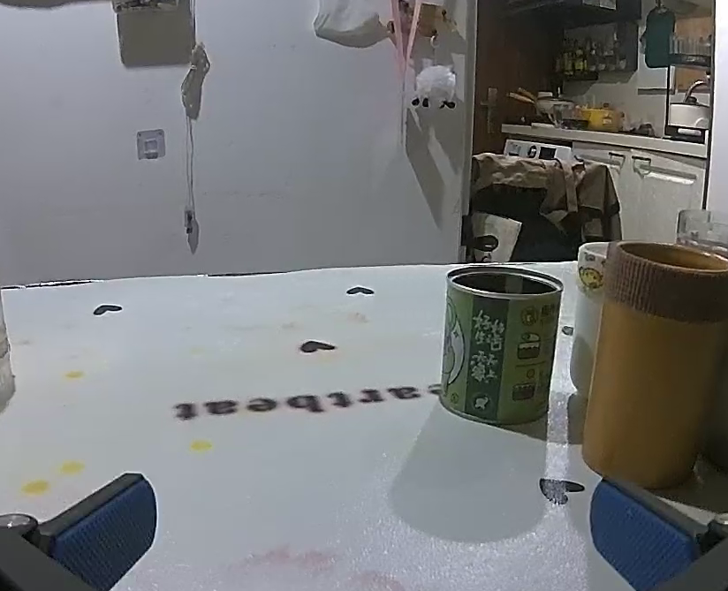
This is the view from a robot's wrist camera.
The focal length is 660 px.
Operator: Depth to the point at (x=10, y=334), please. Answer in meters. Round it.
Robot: 0.52
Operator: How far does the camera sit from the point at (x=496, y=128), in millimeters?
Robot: 3456
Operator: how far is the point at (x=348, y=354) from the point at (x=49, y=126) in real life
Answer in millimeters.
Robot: 954
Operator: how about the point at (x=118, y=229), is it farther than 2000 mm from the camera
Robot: nope
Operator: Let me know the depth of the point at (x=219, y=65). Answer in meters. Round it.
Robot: 1.20
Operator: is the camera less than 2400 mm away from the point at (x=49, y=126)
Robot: yep
